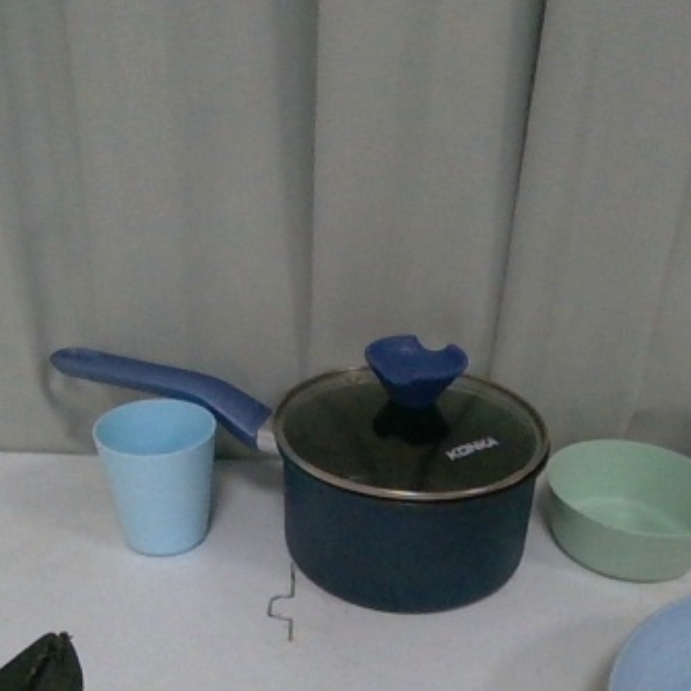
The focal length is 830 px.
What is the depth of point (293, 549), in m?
0.54
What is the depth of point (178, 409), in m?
0.56
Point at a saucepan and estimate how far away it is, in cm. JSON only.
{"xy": [392, 543], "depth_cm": 46.8}
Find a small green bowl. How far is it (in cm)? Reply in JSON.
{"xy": [636, 512], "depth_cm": 59.3}
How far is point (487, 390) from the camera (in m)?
0.55
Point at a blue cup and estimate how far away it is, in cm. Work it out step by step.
Pixel: (163, 430)
Edges: (154, 399), (154, 553)
Size in pixels = 553 − 399 = 154 px
Actual size ≈ 10.5 cm
Depth = focal length × actual size / size in pixels = 830 × 10.5 / 154 = 56.6 cm
